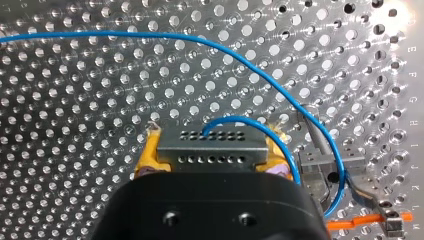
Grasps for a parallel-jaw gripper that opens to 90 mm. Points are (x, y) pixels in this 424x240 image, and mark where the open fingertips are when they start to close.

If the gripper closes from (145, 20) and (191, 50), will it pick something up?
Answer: No

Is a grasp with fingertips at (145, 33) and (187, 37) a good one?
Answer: No

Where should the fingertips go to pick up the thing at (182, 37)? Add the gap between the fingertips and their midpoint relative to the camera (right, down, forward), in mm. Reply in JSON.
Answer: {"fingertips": [[163, 52], [168, 18]], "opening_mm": 30, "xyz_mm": [-40, -77, 263]}

